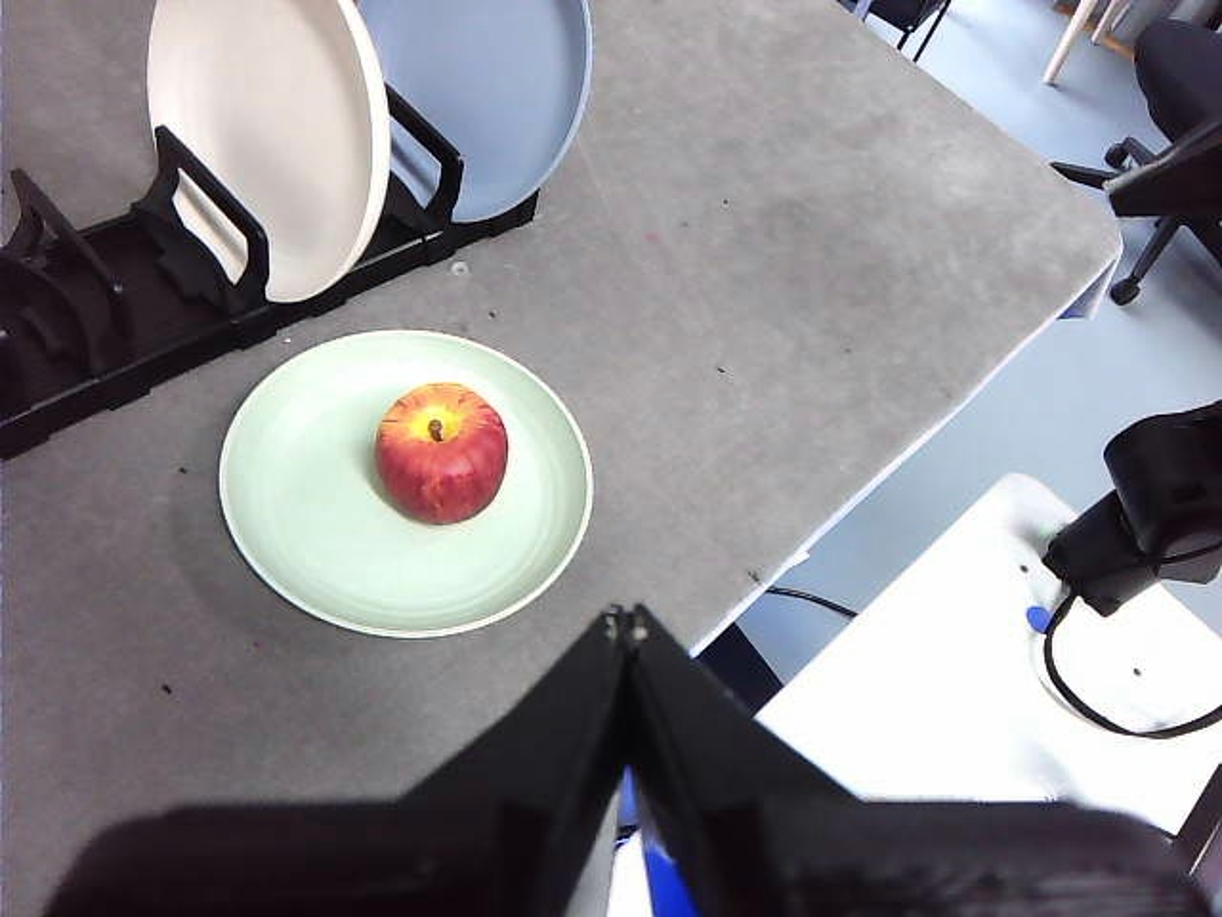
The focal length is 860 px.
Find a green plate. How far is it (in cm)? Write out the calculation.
Position in the image: (312, 516)
Endpoints: (220, 484), (590, 484)
Apparent size = 590 - 220 = 370 px
Physical size ≈ 19.8 cm
Distance from the camera = focal length · physical size / apparent size = 860 · 19.8 / 370 = 46.0 cm
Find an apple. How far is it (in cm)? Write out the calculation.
Position in the image: (443, 444)
Endpoints: (393, 405), (490, 502)
Apparent size = √((490 - 393)² + (502 - 405)²) = 137 px
Physical size ≈ 7.4 cm
Distance from the camera = focal length · physical size / apparent size = 860 · 7.4 / 137 = 46.5 cm
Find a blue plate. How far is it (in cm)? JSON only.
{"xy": [493, 71], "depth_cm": 57.7}
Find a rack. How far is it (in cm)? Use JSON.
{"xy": [121, 304], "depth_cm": 44.6}
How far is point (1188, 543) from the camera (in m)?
0.483
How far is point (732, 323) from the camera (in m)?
0.638
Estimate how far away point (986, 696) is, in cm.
52.0
